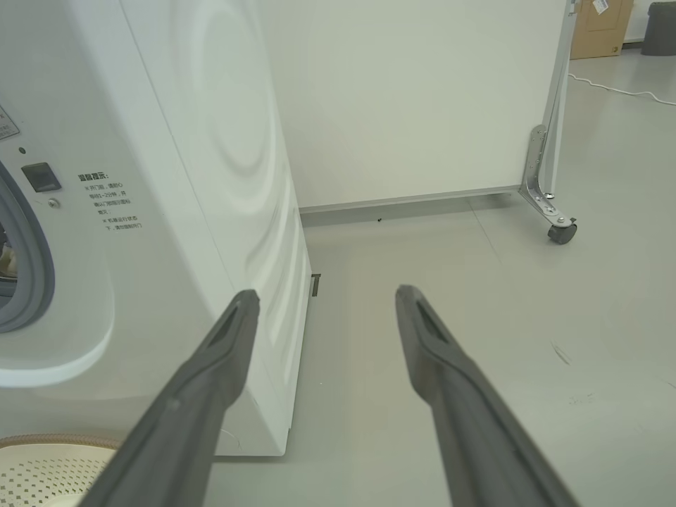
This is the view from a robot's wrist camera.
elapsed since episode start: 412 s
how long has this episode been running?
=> 412 s
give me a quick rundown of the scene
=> Two dark grey gripper fingers reach into view over a smooth grey floor. A white front-loading washer is on the left with a cream perforated basket in front of it, and a large white panel on a wheeled stand is behind. A cardboard box, a white cable and a dark grey object are in the top right.
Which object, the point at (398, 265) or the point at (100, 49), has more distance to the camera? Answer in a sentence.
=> Looking at the point at (398, 265) and the point at (100, 49), the one further back is the point at (398, 265).
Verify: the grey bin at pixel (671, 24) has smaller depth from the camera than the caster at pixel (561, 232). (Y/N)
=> N.
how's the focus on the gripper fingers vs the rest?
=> fingers a bit soft, background fairly sharp
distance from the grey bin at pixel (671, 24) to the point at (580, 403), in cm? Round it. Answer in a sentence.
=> Measured in 3D, the distance from the grey bin at pixel (671, 24) to the point at (580, 403) is 300 cm.
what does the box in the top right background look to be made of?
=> It looks like brown cardboard.
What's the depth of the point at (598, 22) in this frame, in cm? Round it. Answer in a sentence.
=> From the viewpoint of this photo, the point at (598, 22) is 222 cm away.
